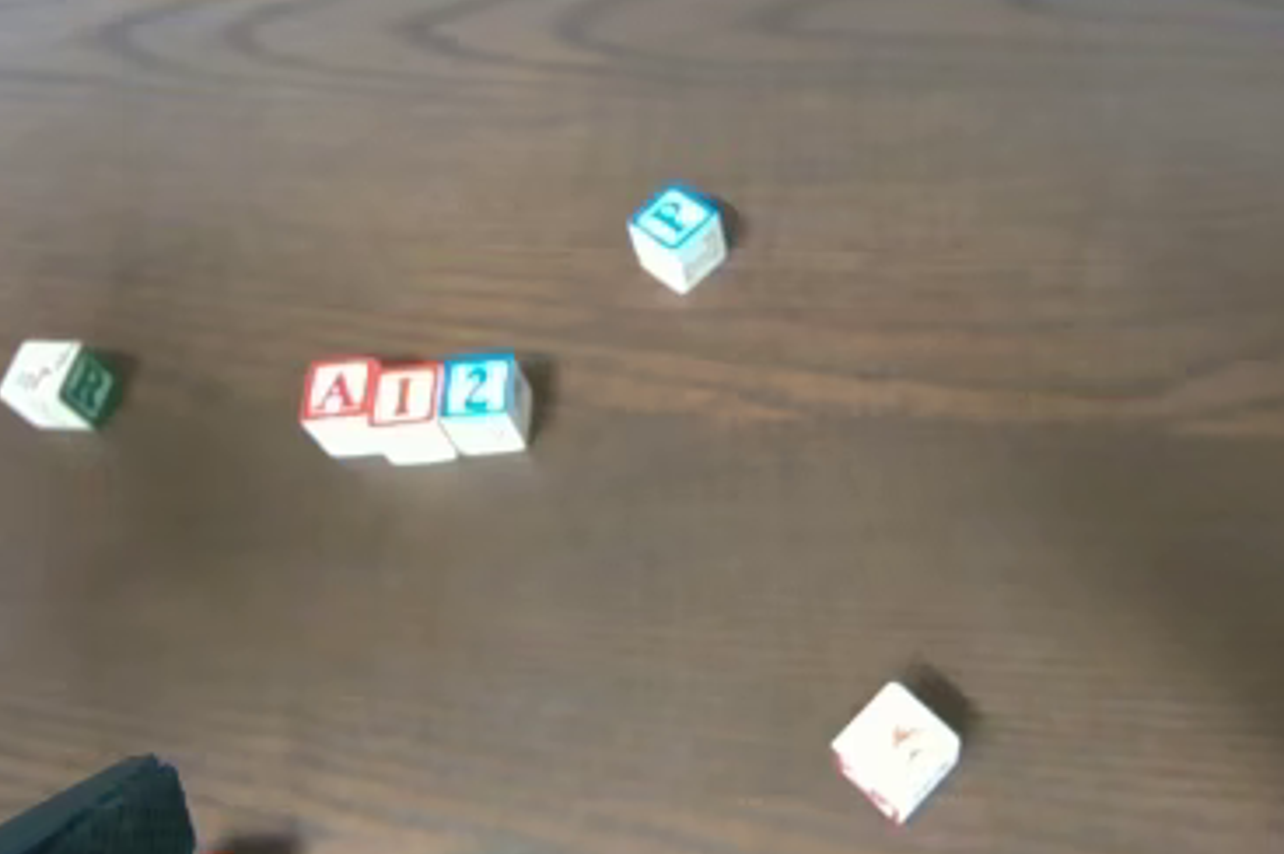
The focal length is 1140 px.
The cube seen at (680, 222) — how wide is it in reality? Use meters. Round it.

About 0.04 m

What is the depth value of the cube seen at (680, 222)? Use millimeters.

About 494 mm

